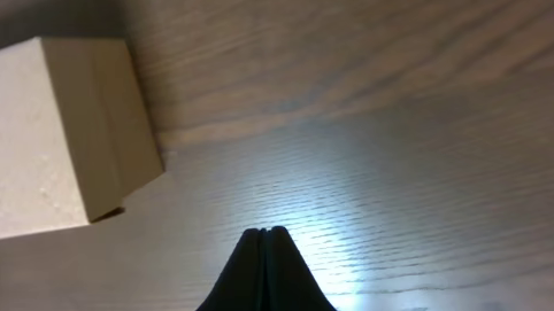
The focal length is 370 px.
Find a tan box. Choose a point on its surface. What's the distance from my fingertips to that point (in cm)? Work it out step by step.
Where the fingertips would meet: at (267, 254), depth ~ 9.5 cm
Tan box: at (30, 147), depth ~ 26.8 cm
Ahead = object depth - fingertip depth = 26.8 - 9.5 = 17.3 cm
Right of the fingertips ~ -17.2 cm
Down from the fingertips ~ -1.3 cm
Distance = sqrt(ahead**2 + right**2 + down**2) = sqrt(17.3**2 + (-17.2)**2 + (-1.3)**2) = 24.4 cm
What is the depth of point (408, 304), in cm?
31.9
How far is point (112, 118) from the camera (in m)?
0.308
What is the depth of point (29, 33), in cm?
37.6
